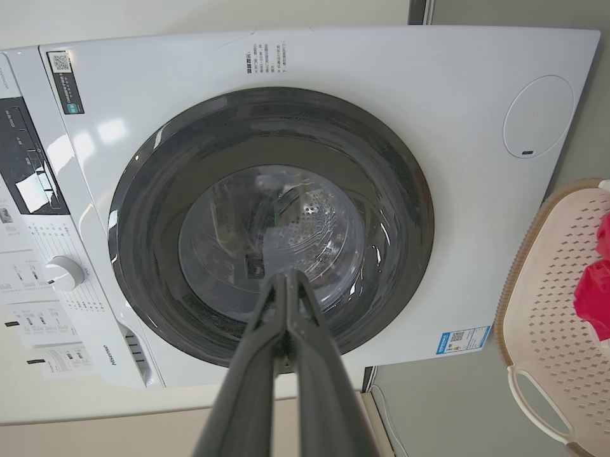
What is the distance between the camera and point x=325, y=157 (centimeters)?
Around 44.5 centimeters.
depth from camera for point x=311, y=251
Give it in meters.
Looks like 0.565 meters.
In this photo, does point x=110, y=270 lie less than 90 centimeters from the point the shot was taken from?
Yes.
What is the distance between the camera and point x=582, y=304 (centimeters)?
47.8 centimeters from the camera.
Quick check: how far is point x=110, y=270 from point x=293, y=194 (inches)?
That's roughly 13.0 inches.
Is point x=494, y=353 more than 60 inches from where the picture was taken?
No.
